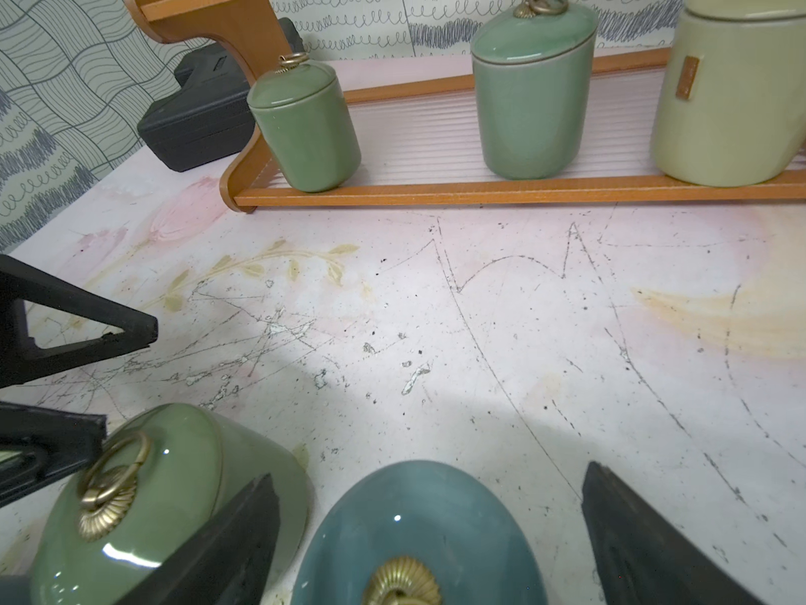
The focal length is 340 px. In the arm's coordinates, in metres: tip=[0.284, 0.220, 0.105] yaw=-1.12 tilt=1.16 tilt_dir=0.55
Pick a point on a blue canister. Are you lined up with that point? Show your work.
Blue canister: at (420, 524)
Spot straight below the gripper: (436, 497)
Error right in the picture ≈ -0.004 m
Error up in the picture ≈ -0.007 m
Picture right, in the arm's axes = (cos(yaw), sin(yaw)) = (cos(-1.12), sin(-1.12)) = (0.436, -0.900)
Picture up, in the arm's axes = (-sin(yaw), cos(yaw)) = (0.900, 0.436)
Move = error right * picture right + error up * picture up = -0.004 * (0.436, -0.900) + (-0.007) * (0.900, 0.436) = (-0.008, 0.001) m
New position = tip + move = (0.284, 0.220) + (-0.008, 0.001) = (0.276, 0.221) m
Length of the move = sqrt((-0.008)^2 + 0.001^2) = 0.008 m
Lined up (within 0.02 m)? 0.008 < 0.02, so yes
